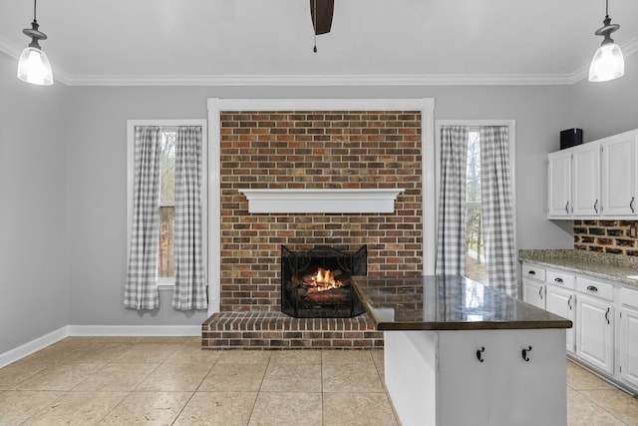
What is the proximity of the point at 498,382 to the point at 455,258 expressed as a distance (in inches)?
105

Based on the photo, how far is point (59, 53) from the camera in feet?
12.0

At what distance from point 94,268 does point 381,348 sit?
10.5 feet

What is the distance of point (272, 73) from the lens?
413 cm

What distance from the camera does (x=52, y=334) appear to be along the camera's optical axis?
400cm

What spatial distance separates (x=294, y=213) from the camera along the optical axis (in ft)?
13.7

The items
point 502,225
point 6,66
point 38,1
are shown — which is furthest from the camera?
point 502,225

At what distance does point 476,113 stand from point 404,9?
1.84 metres

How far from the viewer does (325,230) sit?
423 centimetres

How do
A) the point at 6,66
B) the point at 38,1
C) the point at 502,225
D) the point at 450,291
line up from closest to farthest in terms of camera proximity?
the point at 450,291
the point at 38,1
the point at 6,66
the point at 502,225

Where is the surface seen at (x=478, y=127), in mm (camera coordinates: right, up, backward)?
(1762, 950, -4305)

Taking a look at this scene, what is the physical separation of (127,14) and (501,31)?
9.81ft

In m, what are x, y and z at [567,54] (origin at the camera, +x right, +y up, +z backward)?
(2.35, 1.50, -3.68)

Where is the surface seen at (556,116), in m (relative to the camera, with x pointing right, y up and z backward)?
(2.62, 1.07, -4.28)

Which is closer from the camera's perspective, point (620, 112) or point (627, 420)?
point (627, 420)

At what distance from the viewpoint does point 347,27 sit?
3137mm

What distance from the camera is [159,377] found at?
3188mm

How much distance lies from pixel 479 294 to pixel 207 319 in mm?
2791

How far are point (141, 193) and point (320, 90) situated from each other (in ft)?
7.38

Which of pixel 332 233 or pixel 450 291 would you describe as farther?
pixel 332 233

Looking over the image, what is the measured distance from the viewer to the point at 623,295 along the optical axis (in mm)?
2840

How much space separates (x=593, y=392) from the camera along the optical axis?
291 cm

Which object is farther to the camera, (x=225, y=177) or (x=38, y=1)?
(x=225, y=177)
